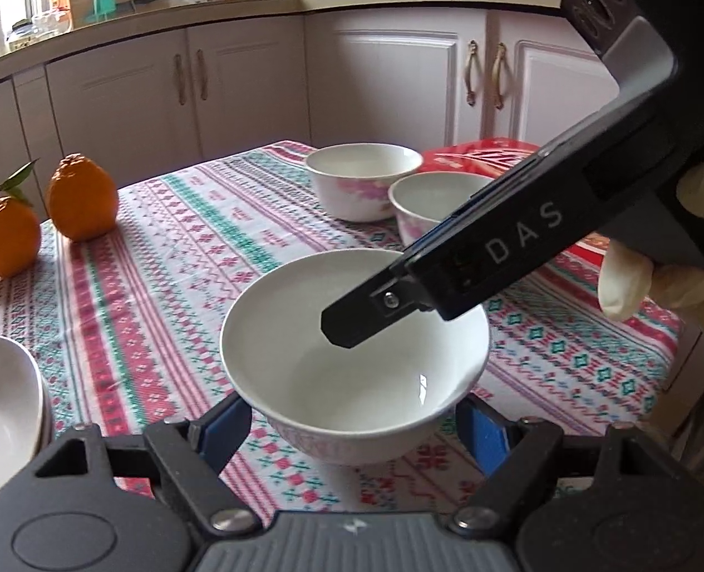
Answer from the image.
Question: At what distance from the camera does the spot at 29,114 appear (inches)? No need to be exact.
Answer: 28

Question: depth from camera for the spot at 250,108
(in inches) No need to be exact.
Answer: 44

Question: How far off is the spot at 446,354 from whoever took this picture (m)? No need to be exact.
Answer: 0.17

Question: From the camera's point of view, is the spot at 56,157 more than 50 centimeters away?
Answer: Yes

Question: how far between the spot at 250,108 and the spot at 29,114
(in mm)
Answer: 637

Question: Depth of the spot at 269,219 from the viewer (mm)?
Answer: 397

